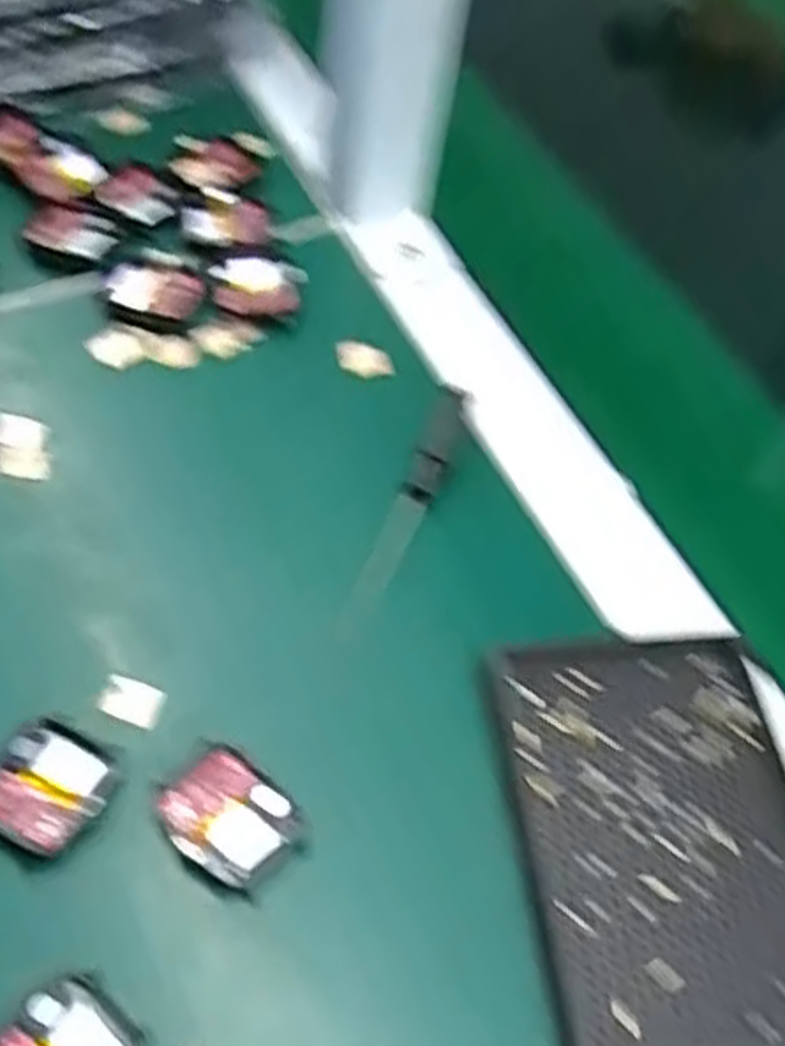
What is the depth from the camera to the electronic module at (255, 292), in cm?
47.4
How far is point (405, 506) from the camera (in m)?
0.400
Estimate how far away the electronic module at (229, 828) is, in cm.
33.3
